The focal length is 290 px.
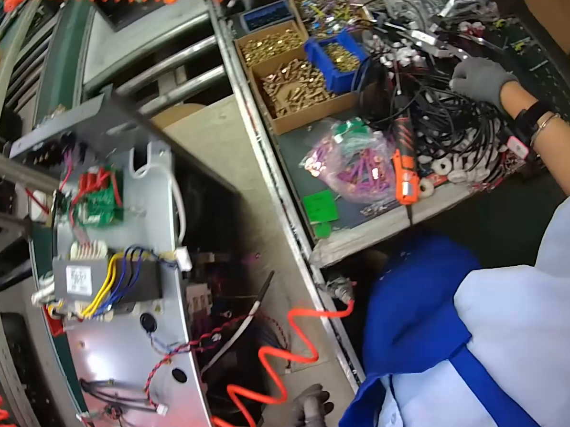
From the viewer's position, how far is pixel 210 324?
47.5 centimetres

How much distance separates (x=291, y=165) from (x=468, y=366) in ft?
1.792

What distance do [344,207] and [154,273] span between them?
39.6 cm

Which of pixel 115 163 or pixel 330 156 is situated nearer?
pixel 115 163

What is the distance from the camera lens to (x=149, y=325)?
0.361 metres

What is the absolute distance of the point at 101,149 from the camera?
0.405 meters

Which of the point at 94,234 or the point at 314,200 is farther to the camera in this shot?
the point at 314,200

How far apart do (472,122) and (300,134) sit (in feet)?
1.315

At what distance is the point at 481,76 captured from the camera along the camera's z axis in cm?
32.8

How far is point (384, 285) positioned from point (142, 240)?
466mm

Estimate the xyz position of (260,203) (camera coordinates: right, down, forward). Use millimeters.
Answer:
(-55, -23, 667)

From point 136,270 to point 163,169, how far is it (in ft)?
0.518

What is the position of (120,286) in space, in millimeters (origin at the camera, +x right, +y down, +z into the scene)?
(-174, 82, 269)

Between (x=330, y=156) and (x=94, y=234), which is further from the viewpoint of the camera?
(x=330, y=156)

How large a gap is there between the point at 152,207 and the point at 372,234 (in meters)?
0.425

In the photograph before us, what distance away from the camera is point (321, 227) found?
23.68 inches

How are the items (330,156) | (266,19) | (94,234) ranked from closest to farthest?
(94,234), (330,156), (266,19)

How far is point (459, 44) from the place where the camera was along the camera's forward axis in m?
0.589

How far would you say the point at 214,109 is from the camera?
2.484 feet

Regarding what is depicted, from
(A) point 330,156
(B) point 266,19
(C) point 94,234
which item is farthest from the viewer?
(B) point 266,19

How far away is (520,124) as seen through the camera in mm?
294

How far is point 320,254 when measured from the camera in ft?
1.960

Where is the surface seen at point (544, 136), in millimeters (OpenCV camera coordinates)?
(332, -87, 257)
